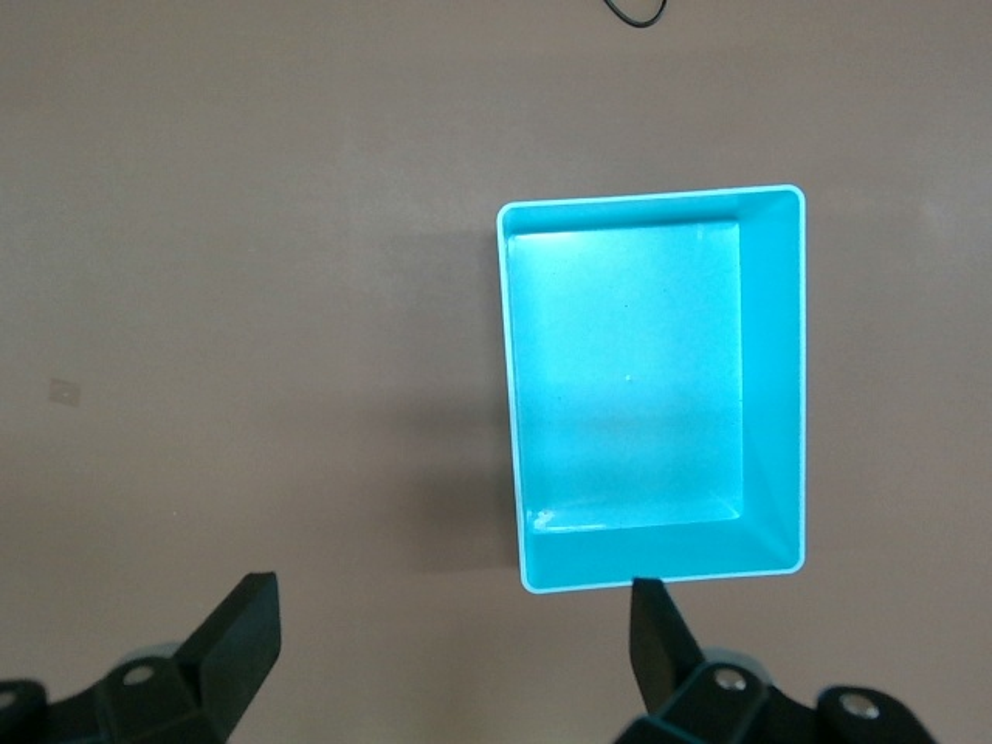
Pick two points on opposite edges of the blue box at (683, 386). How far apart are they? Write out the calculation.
Real span ~ 25.2 cm
Edge pixels: (510, 398), (804, 379)
Span in pixels = sqrt((804 - 510)**2 + (398 - 379)**2) = 295 px
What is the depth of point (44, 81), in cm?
53.9
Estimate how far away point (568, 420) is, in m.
0.585
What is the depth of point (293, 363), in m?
0.575
